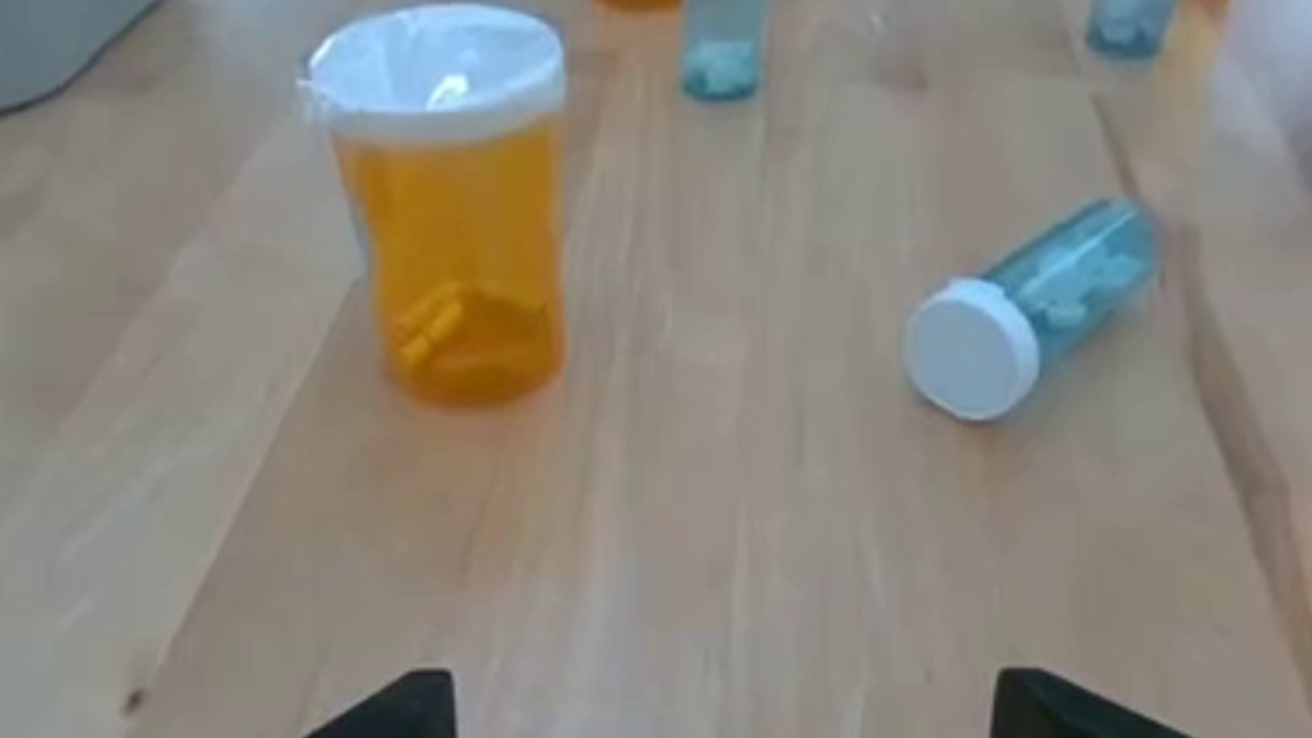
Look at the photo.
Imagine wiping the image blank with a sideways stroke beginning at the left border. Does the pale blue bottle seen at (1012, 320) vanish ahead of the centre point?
no
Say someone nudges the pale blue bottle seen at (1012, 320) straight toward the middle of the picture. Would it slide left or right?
left
